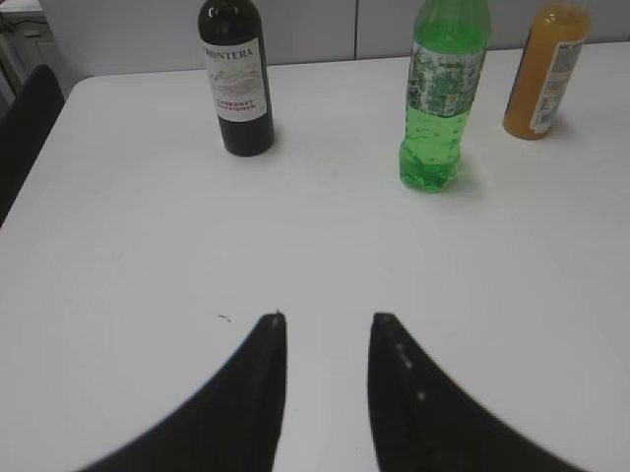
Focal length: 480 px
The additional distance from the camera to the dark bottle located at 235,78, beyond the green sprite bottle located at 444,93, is 6.8 cm.
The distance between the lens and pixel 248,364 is 9.1 cm.
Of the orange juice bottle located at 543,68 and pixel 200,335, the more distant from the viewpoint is the orange juice bottle located at 543,68.
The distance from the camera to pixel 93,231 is 47.6 cm.
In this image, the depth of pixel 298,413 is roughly 35.0 cm.
